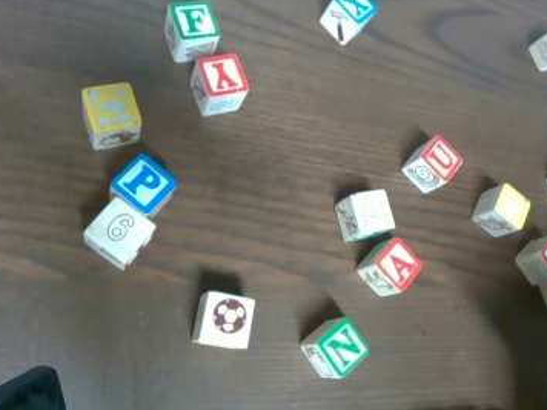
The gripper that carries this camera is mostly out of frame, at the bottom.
Q1. What's the straight-line gap from fingertip to the pale block at (226, 310)?
a. 215 mm
b. 322 mm
c. 96 mm
d. 143 mm
A1. a

Q2. Looking at this frame, how far are the fingertips from the yellow block at (109, 106)?
a. 147 mm
b. 268 mm
A2. b

Q3. Lateral offset, tool tip to the blue-marked block at (145, 183)?
a. right: 95 mm
b. left: 95 mm
A3. b

Q4. In gripper-forward terms, how far away is the blue-marked block at (145, 183) from the tips?
a. 85 mm
b. 341 mm
c. 135 mm
d. 214 mm
A4. d

